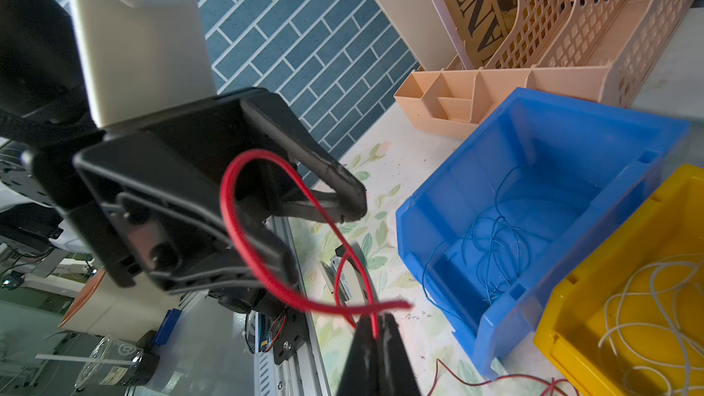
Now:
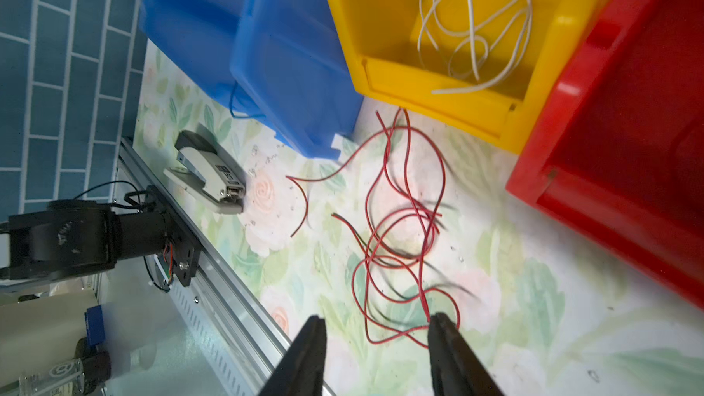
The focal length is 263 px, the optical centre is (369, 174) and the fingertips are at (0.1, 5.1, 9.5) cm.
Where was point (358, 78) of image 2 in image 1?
[542, 340]
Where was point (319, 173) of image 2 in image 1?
[457, 368]
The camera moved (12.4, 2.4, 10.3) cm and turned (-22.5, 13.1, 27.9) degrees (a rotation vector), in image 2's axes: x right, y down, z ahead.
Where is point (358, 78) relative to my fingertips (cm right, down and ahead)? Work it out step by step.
Match in image 1: (542, 340)
Lens distortion: small
With the camera's turn undone = (542, 340) rotated by (22.5, -13.1, -27.9) degrees = (479, 148)
Disparity in x = 479 - 358 = 121 px
Pixels from centre = 479 - 369 = 110 px
Depth = (focal length * move right - pixels from centre * move ahead) / disparity = (263 * 12.4 - 110 * 10.3) / 121 = (3261.2 - 1133) / 121 = 2128.2 / 121 = 17.6 cm
Right of the camera: about -0.8 cm
Down from the camera: about -6.1 cm
Offset = (right, down, depth) - fingertips = (-0.8, -6.1, 17.6) - (0.1, 5.1, 9.5) = (-0.9, -11.2, 8.1) cm
If I closed now, would that point be between the fingertips? no
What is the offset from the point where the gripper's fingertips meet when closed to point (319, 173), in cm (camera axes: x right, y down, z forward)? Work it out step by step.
Match in image 1: (457, 368)
Lens distortion: small
With the camera's turn undone = (457, 368) rotated by (22.5, -13.1, -27.9) degrees = (429, 200)
Disparity in x = 429 - 319 = 110 px
Pixels from centre = 429 - 369 = 60 px
Depth = (focal length * move right - pixels from centre * move ahead) / disparity = (263 * 12.4 - 60 * 10.3) / 110 = (3261.2 - 618) / 110 = 2643.2 / 110 = 24.0 cm
Right of the camera = (x - centre x) * depth / focal length = (319 - 369) * 24.0 / 263 = -4.6 cm
Down from the camera = (y - centre y) * depth / focal length = (173 - 174) * 24.0 / 263 = -0.1 cm
Offset = (right, down, depth) - fingertips = (-4.6, -0.1, 24.0) - (0.1, 5.1, 9.5) = (-4.7, -5.2, 14.5) cm
If I closed now, would that point be between the fingertips? no
